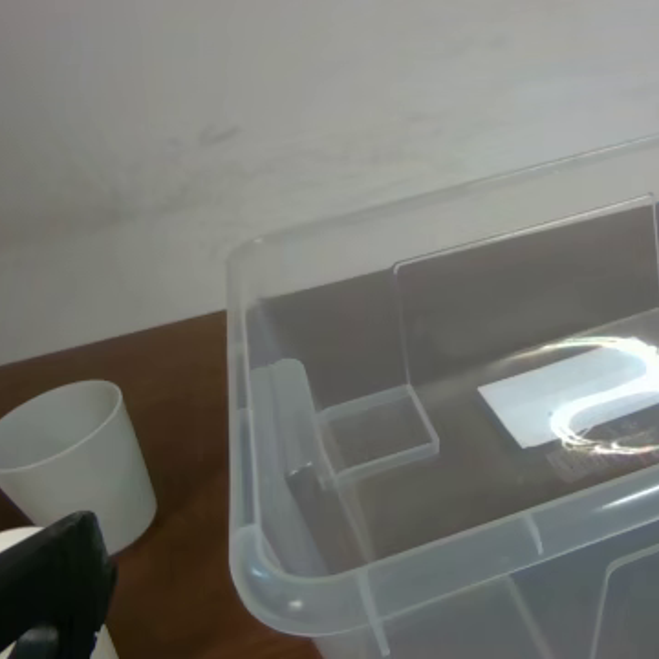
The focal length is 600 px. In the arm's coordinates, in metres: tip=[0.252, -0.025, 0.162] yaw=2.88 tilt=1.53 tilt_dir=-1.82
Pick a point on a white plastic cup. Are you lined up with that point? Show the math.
White plastic cup: pixel (50, 467)
Spot straight below the gripper: below the image
Gap right in the image ≈ -0.193 m
Gap up in the image ≈ 0.155 m
Image right, in the arm's axes = (cos(yaw), sin(yaw)) = (cos(2.88), sin(2.88)) = (-0.966, 0.259)
Image up, in the arm's axes = (-sin(yaw), cos(yaw)) = (-0.259, -0.966)
Move = gap right × image right + gap up × image up = -0.193 × (-0.966, 0.259) + 0.155 × (-0.259, -0.966) = (0.146, -0.200) m
New position = tip + move = (0.252, -0.025) + (0.146, -0.200) = (0.398, -0.225) m
Distance to move = √(0.146² + (-0.200)²) = 0.248 m
Lined up (within 0.02 m)? 0.248 ≥ 0.02, so no
